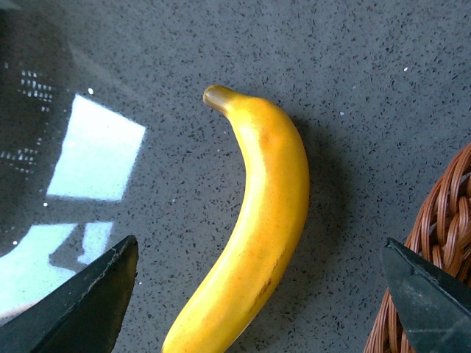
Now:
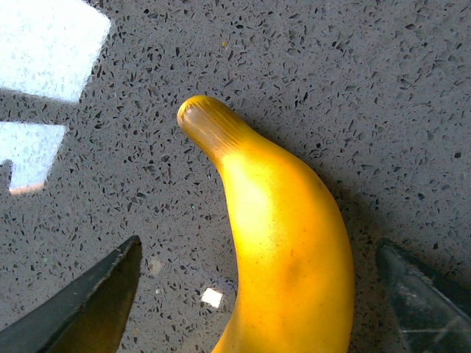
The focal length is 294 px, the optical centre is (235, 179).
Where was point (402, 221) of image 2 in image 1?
[334, 128]
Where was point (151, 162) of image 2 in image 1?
[192, 131]
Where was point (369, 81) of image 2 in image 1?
[296, 63]
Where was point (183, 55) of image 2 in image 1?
[203, 75]
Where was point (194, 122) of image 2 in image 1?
[211, 95]
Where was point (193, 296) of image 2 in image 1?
[225, 203]
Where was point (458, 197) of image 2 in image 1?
[360, 107]
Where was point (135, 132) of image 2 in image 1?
[182, 118]
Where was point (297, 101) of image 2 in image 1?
[263, 82]
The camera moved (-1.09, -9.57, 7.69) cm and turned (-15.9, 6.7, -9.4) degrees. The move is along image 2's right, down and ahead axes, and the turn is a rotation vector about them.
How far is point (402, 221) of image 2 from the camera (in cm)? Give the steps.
Match in image 1: (334, 128)
Lens distortion: small
Without the rotation = (334, 128) rotated by (15.9, -6.7, 9.4) degrees = (318, 57)
Parallax in y = 57 - 221 = -164 px
Pixels from centre = 57 - 179 = -122 px
Depth = (focal length * move down - pixels from centre * move ahead) / parallax = (294 * (-9.57) - (-122) * 7.69) / (-164) = (-2813.58 - (-938.18)) / (-164) = -1875.4 / (-164) = 11.4 cm
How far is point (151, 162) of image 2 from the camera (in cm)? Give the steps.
Match in image 1: (192, 131)
Lens distortion: small
Without the rotation = (192, 131) rotated by (15.9, -6.7, 9.4) degrees = (167, 28)
Parallax in y = 28 - 162 = -134 px
Pixels from centre = 28 - 179 = -151 px
Depth = (focal length * move down - pixels from centre * move ahead) / parallax = (294 * (-9.57) - (-151) * 7.69) / (-134) = (-2813.58 - (-1161.19)) / (-134) = -1652.39 / (-134) = 12.3 cm
